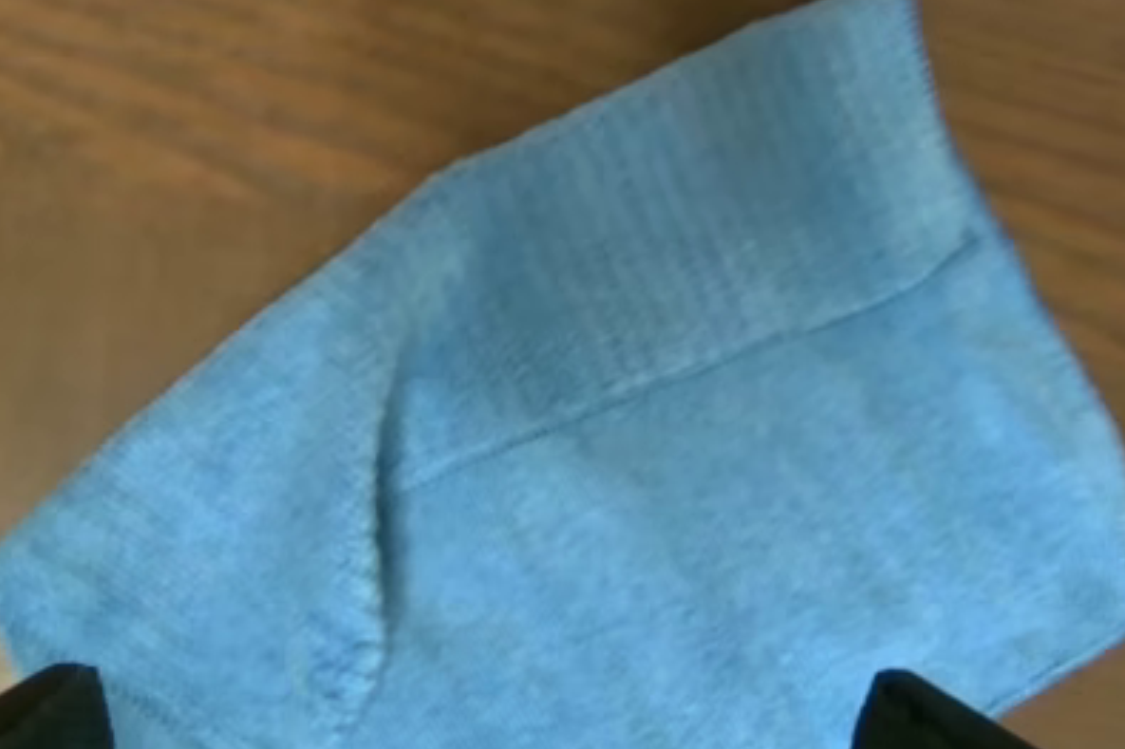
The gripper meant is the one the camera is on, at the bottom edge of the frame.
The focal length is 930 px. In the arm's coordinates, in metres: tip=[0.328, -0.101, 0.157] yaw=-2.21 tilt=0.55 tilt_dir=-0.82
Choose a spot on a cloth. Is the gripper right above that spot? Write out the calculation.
Cloth: at (647, 457)
Spot straight below the gripper: (403, 554)
Gap right in the image ≈ 0.071 m
Gap up in the image ≈ 0.029 m
Image right, in the arm's axes = (cos(yaw), sin(yaw)) = (cos(-2.21), sin(-2.21)) = (-0.597, -0.803)
Image up, in the arm's axes = (-sin(yaw), cos(yaw)) = (0.803, -0.597)
Move = gap right × image right + gap up × image up = 0.071 × (-0.597, -0.803) + 0.029 × (0.803, -0.597) = (-0.019, -0.074) m
Target = tip + move = (0.328, -0.101) + (-0.019, -0.074) = (0.309, -0.175) m
Length of the move = √((-0.019)² + (-0.074)²) = 0.076 m
Lined up (within 0.02 m)? 0.076 ≥ 0.02, so no
